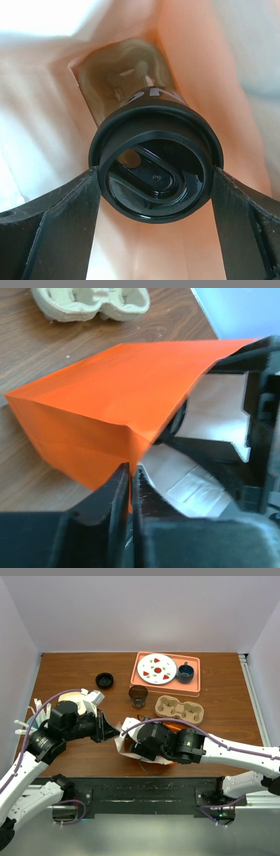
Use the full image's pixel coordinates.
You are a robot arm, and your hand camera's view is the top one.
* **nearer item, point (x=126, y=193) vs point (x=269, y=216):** point (x=269, y=216)
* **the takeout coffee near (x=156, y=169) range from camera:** 14 cm
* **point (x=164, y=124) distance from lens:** 13 cm
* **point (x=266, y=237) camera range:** 7 cm
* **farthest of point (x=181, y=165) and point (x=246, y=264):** point (x=181, y=165)
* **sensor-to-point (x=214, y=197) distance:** 13 cm
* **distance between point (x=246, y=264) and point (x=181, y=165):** 6 cm
